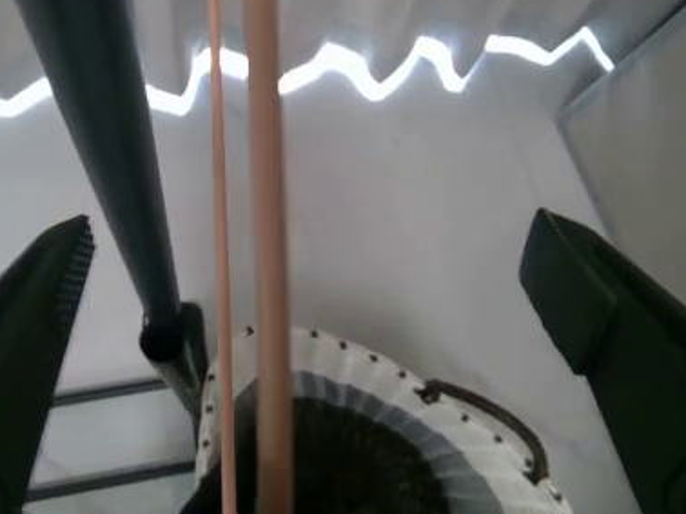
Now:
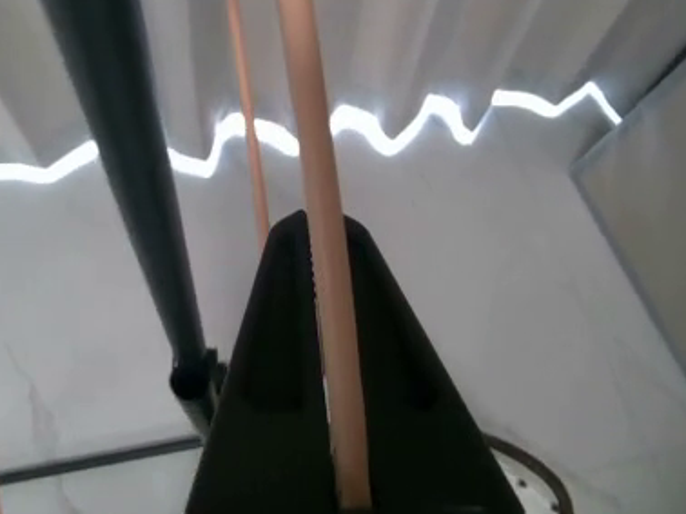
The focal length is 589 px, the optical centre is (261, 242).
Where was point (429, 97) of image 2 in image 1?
[420, 39]
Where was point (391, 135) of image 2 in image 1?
[378, 78]
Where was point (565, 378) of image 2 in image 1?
[537, 332]
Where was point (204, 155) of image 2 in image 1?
[179, 90]
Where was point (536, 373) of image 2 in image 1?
[509, 326]
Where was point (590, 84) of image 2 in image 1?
[585, 29]
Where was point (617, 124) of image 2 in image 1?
[610, 70]
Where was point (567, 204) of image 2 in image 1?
[551, 156]
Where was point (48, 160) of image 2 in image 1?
[9, 91]
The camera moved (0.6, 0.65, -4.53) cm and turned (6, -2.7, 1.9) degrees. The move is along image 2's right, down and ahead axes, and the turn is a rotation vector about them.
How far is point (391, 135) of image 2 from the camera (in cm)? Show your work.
Same point in image 1: (378, 78)
Lens distortion: small
Without the rotation = (378, 78) rotated by (-6, 2.7, -1.9) degrees = (400, 137)
Parallax in x = 400 - 391 = 9 px, too small to triangulate
Depth ≈ 133.1 cm
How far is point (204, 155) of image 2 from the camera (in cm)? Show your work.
Same point in image 1: (179, 90)
Lens distortion: small
Without the rotation = (179, 90) rotated by (-6, 2.7, -1.9) degrees = (205, 157)
Parallax in y = 157 - 155 = 2 px, too small to triangulate
Depth ≈ 126.8 cm
